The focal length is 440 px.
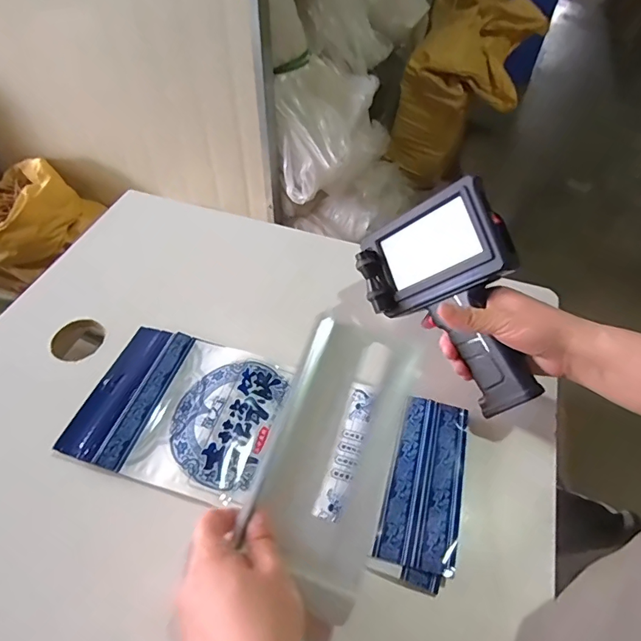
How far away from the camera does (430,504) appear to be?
0.371m

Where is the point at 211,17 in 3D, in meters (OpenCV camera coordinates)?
(-0.231, -0.643, 0.936)

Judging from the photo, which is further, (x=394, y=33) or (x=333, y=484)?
(x=394, y=33)

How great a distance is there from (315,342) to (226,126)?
88.5cm

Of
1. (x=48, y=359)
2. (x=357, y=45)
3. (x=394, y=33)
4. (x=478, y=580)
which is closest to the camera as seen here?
(x=478, y=580)

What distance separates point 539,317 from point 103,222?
0.526 metres

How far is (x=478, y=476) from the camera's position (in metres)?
0.410

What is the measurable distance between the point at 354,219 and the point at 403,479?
3.161ft

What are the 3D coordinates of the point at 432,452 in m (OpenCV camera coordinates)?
(0.102, 0.120, 0.401)

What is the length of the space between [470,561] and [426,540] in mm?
61

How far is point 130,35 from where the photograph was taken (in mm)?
1024

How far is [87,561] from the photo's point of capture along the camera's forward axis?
1.199 feet

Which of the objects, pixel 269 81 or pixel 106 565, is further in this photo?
pixel 269 81

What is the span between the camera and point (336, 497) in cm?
37.7

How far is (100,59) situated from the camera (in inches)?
42.60

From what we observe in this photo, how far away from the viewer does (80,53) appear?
1077mm

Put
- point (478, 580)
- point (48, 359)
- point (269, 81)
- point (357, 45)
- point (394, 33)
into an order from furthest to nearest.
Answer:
point (394, 33) → point (357, 45) → point (269, 81) → point (48, 359) → point (478, 580)

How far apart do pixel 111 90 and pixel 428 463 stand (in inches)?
47.83

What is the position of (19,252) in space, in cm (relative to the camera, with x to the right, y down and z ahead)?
(-84.7, -19.1, 124.1)

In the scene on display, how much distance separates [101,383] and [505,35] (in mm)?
1762

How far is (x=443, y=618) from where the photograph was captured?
353 mm

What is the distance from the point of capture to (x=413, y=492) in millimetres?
381

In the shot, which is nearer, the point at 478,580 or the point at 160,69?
the point at 478,580
